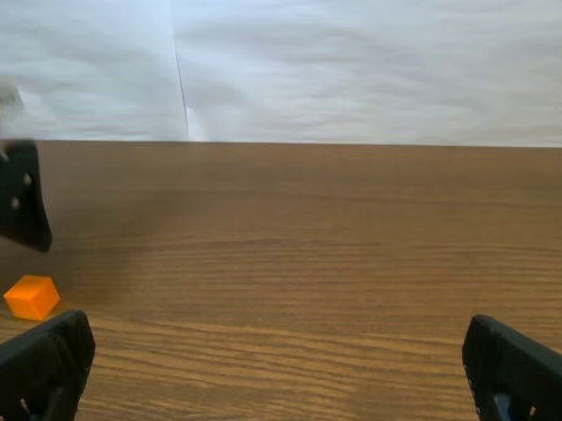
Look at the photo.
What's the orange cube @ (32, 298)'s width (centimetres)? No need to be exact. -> The orange cube @ (32, 298): about 4 centimetres.
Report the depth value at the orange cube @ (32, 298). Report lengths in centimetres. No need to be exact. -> 31 centimetres, roughly.
